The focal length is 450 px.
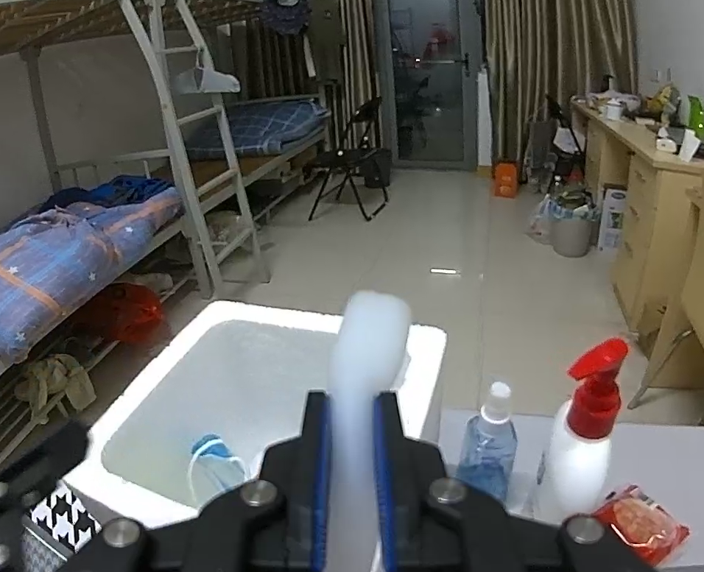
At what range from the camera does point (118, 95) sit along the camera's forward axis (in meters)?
2.499

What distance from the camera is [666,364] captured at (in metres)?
1.229

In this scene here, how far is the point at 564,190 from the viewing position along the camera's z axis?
2.298 m

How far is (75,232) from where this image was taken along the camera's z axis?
1228 mm

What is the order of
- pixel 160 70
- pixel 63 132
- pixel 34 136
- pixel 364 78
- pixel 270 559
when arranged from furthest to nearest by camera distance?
pixel 364 78
pixel 63 132
pixel 34 136
pixel 160 70
pixel 270 559

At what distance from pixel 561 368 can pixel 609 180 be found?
1.266 meters

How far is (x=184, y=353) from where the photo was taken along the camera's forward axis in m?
0.277

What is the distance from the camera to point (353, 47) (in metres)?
3.315

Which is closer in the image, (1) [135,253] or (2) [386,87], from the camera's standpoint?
(1) [135,253]

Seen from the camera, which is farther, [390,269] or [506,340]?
[390,269]

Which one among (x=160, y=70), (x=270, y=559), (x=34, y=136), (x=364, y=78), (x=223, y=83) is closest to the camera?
(x=270, y=559)

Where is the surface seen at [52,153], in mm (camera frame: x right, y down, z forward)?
(-1696, -755, 2071)

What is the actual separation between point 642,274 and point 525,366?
61.2 centimetres

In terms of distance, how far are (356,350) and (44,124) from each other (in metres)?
2.701

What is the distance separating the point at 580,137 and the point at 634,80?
856mm

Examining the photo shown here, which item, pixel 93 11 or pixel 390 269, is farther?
pixel 390 269

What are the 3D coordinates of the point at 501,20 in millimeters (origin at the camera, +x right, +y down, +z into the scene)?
(1142, -2031, 2893)

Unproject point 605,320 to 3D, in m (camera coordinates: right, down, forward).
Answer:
(1.115, 0.151, 1.760)

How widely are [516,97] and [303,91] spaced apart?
176.3cm

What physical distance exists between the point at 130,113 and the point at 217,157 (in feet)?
2.301

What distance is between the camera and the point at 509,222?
8.948 feet

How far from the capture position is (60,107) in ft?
6.814

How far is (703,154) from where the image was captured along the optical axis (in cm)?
137.8
